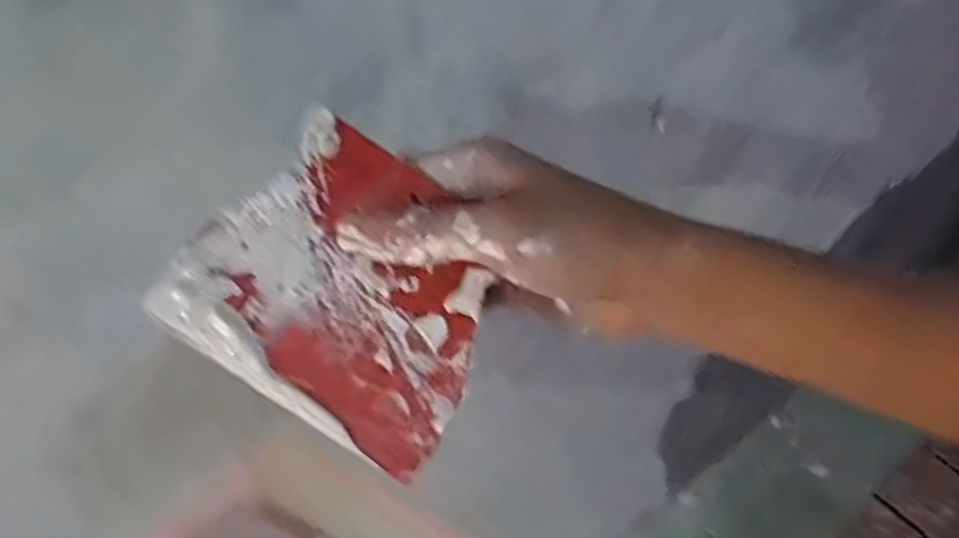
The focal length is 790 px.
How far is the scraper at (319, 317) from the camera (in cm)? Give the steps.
Endpoints: (198, 229), (460, 405)
Real size ≈ 12.6 cm
Size in the image = √((460 - 198)² + (405 - 229)²) = 316 px
Distance = focal length · real size / size in the image = 790 · 12.6 / 316 = 31.5 cm
